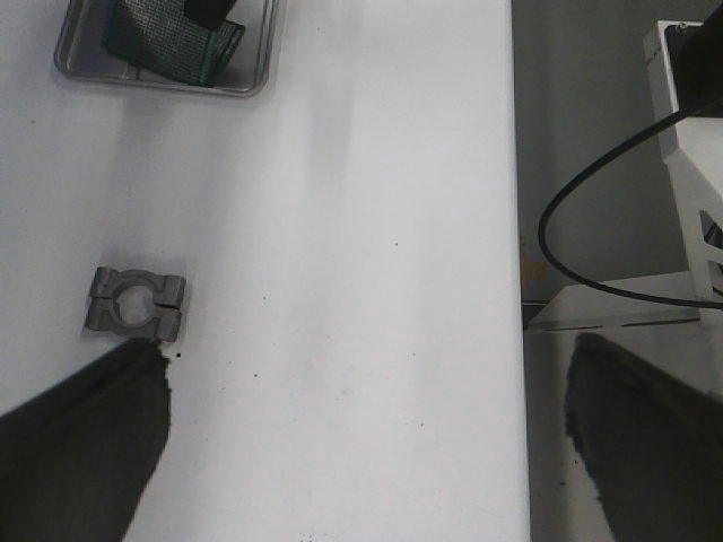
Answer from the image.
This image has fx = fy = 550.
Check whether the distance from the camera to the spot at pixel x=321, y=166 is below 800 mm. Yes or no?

Yes.

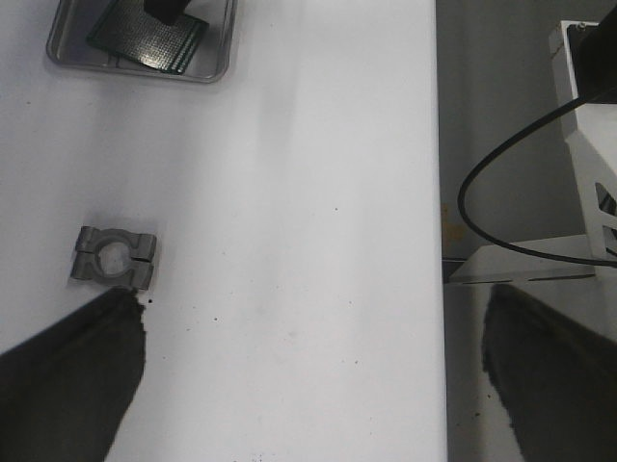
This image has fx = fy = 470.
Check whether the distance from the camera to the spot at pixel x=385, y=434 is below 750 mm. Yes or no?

Yes.

